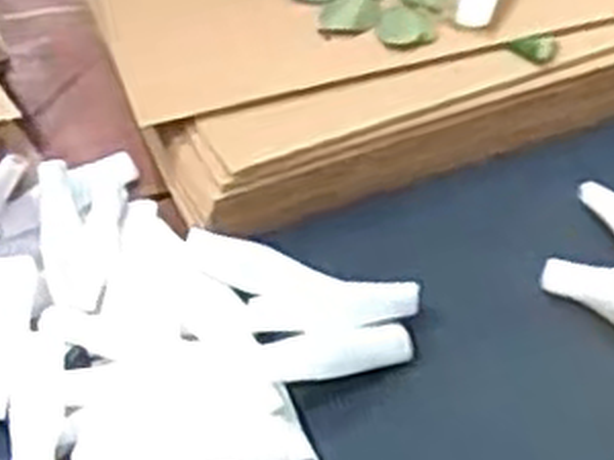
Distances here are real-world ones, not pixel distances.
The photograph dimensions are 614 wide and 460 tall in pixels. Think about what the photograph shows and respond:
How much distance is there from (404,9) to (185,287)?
0.240 meters

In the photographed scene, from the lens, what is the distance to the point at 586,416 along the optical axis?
0.634 m

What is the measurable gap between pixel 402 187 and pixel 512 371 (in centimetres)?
11.9

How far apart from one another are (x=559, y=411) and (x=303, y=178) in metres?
0.182

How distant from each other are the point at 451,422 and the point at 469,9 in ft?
0.933

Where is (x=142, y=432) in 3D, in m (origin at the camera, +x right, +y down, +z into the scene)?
(-0.082, 0.100, 0.597)

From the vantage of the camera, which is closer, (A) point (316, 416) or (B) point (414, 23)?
(A) point (316, 416)

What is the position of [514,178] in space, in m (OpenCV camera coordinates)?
(0.118, -0.029, 0.696)

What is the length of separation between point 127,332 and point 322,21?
0.802 ft

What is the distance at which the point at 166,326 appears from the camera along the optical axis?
62.9 cm

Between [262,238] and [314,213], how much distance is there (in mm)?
32

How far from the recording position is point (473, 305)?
0.658 meters

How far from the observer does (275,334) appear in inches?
24.61

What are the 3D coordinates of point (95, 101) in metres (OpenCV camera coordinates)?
(-0.138, -0.084, 0.777)

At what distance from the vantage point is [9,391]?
598 mm

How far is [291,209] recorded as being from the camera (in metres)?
0.667

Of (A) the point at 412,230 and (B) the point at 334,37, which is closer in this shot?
(A) the point at 412,230

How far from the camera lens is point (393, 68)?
730 mm

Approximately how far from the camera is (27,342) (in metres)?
0.618

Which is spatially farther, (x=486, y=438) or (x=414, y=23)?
(x=414, y=23)

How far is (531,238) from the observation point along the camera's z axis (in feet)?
2.219
